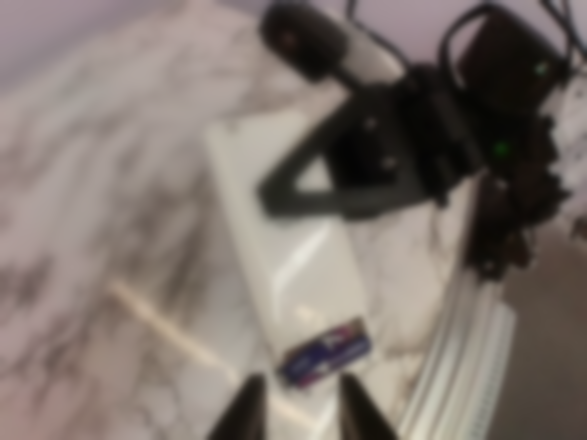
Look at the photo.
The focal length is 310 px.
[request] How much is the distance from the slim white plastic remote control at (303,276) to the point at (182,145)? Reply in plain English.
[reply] Roughly 281 mm.
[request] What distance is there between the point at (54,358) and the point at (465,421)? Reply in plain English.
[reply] Straight line: 431 mm.
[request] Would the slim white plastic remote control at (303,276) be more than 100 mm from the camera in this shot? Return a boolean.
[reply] True
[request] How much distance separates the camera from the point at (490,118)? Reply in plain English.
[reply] Close to 186 mm.
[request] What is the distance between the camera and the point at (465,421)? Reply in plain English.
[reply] 270 mm.
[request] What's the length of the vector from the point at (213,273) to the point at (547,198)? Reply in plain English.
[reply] Looks like 395 mm.
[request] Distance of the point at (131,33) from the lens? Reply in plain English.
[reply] 435 mm, roughly.
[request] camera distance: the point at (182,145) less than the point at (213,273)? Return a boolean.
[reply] False
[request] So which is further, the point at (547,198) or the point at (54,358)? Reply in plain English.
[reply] The point at (547,198) is deeper.
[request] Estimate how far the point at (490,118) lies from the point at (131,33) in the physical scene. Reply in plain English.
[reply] Straight line: 581 mm.
